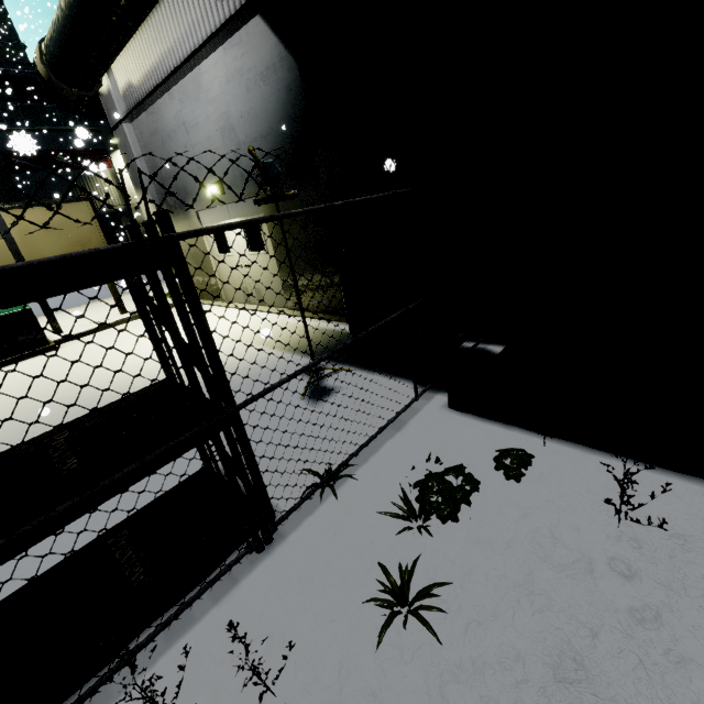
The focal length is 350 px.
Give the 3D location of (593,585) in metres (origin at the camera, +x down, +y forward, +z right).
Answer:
(1.28, 1.93, 1.33)

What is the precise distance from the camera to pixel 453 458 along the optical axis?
2.99 m

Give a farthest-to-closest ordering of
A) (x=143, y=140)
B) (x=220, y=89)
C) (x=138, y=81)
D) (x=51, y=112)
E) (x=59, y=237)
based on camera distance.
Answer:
(x=51, y=112)
(x=59, y=237)
(x=143, y=140)
(x=138, y=81)
(x=220, y=89)

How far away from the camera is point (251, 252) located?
8.41 m

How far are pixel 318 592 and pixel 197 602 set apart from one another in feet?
2.55

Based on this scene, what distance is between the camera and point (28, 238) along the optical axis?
39.4ft

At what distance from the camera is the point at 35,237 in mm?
12164

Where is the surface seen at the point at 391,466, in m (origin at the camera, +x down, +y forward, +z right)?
(0.99, 3.03, 0.34)

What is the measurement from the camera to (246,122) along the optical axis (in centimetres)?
666

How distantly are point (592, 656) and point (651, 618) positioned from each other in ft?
1.27

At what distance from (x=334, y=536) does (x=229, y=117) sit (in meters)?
7.74

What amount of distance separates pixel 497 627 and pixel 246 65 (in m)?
8.11

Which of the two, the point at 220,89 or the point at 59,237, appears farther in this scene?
the point at 59,237

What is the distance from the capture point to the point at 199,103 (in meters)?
7.36

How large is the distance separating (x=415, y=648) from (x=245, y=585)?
111 cm

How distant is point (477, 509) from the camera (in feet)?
8.14

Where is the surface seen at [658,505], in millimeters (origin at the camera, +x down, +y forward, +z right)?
(996, 2285, 1989)

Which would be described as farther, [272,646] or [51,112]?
[51,112]

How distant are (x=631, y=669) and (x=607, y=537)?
0.71 m

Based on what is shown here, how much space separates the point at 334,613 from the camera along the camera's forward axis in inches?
79.9

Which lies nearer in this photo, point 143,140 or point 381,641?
point 381,641

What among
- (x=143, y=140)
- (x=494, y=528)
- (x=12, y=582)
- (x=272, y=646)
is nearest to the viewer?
(x=272, y=646)

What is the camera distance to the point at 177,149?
28.2 feet
